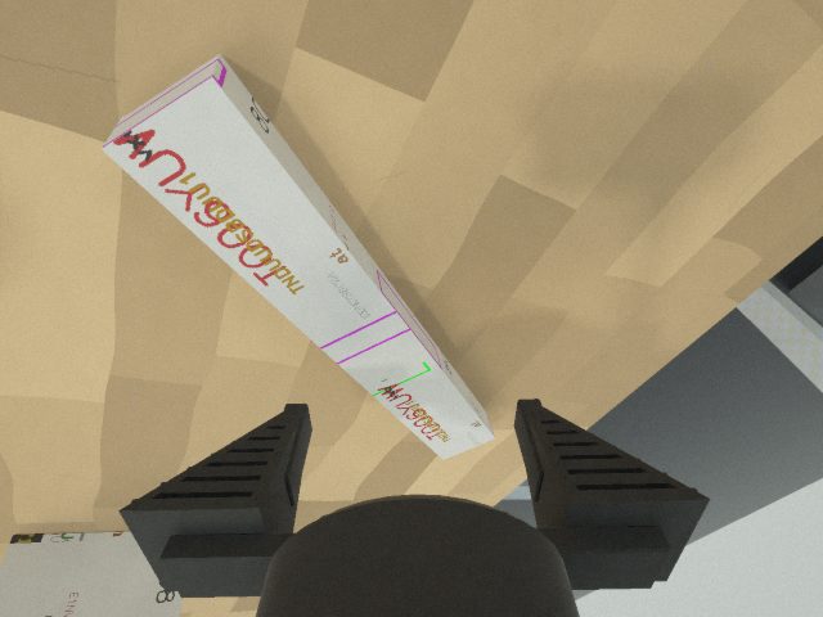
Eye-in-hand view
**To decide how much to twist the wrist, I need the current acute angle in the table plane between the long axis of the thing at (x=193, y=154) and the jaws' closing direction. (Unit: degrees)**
about 65°

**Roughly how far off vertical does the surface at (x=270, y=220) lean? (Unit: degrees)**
about 90°

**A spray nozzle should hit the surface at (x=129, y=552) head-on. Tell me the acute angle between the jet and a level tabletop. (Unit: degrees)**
about 0°

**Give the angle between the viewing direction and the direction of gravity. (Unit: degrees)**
about 46°

